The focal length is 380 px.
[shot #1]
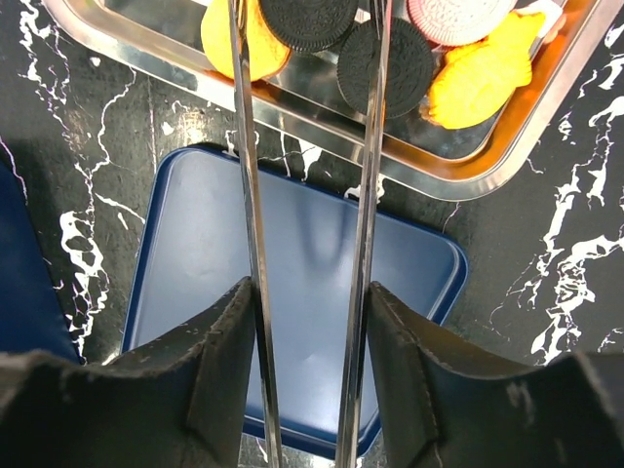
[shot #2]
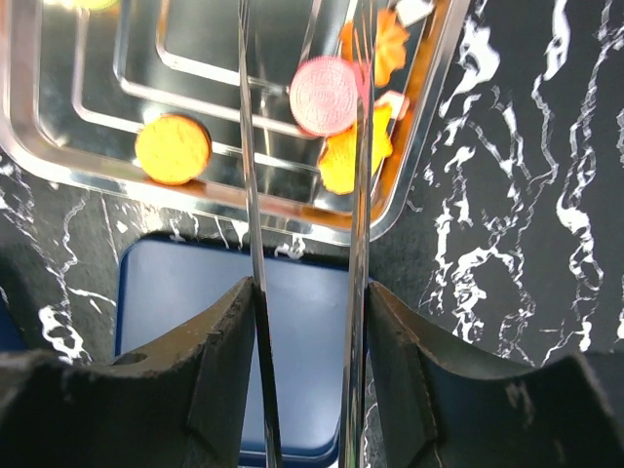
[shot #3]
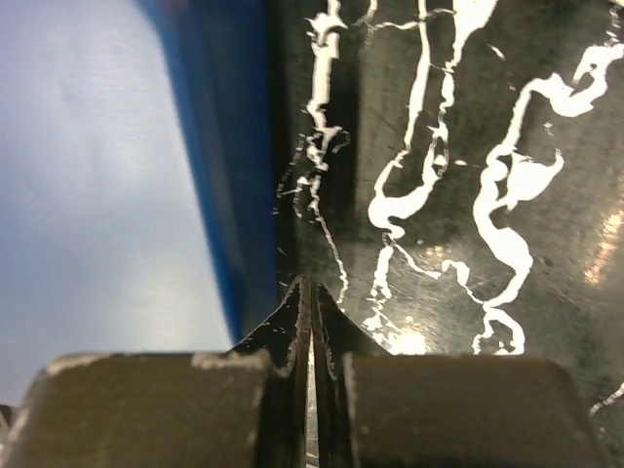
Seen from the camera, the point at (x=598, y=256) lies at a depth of 5.4 inches.
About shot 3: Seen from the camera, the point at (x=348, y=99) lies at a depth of 5.5 inches.
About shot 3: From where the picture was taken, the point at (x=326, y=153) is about 6.0 inches away.
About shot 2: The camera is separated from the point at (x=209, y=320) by 4.0 inches.
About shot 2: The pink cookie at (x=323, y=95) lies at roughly 9.0 inches from the camera.
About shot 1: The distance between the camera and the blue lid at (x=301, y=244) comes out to 9.1 inches.
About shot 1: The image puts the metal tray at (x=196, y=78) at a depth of 7.5 inches.
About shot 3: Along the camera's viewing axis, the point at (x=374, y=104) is 5.5 inches out.
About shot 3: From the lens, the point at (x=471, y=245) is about 5.9 inches away.
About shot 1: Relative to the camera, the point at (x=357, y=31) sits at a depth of 6.9 inches.
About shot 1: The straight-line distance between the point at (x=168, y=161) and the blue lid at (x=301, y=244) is 3.5 inches.
